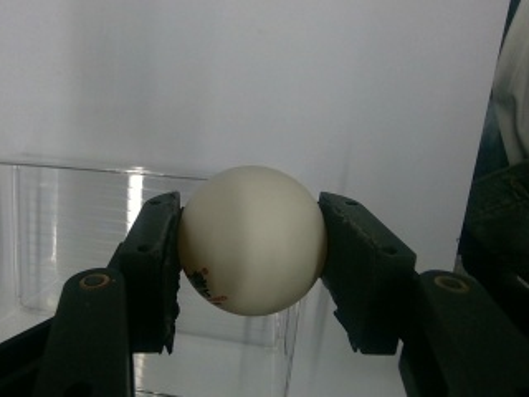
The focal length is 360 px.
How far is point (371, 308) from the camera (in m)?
0.07
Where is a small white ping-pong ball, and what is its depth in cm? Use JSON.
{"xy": [250, 243], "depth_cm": 7.4}
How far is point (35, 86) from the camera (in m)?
0.31
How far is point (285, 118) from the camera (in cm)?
28.6
